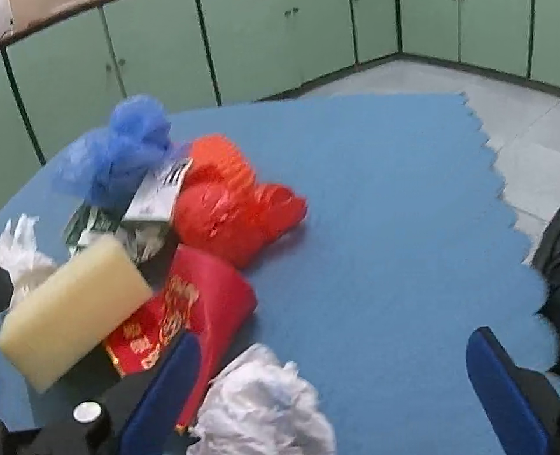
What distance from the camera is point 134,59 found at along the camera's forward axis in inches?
56.92

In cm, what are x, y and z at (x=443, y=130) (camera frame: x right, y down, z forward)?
(15.3, -9.3, 33.8)

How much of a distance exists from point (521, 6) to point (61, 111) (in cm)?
219.7

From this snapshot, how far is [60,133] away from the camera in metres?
1.385

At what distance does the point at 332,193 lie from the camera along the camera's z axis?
0.291m

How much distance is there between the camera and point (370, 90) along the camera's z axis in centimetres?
190.9

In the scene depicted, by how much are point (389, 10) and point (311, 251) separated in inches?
94.38

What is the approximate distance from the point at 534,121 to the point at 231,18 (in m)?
1.431

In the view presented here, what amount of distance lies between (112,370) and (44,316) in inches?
2.21

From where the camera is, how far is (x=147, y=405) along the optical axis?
0.258 ft

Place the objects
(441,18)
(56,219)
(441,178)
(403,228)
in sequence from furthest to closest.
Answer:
(441,18) → (56,219) → (441,178) → (403,228)

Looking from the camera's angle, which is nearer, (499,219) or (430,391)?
(430,391)

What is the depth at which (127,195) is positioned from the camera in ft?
0.844

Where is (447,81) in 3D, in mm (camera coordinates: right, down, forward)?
(891, -809, 1879)

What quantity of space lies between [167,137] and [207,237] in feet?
0.299

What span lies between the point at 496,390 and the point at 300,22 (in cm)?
203.6

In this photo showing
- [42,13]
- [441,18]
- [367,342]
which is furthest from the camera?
[441,18]

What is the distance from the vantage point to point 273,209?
0.240 meters

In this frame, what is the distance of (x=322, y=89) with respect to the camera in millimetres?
2009

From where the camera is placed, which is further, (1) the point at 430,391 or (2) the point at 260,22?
(2) the point at 260,22

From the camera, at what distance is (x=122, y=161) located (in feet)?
0.765

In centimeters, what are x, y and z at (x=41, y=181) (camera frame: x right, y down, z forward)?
(-32.2, -6.1, 45.1)

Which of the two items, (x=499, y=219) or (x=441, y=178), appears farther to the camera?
(x=441, y=178)
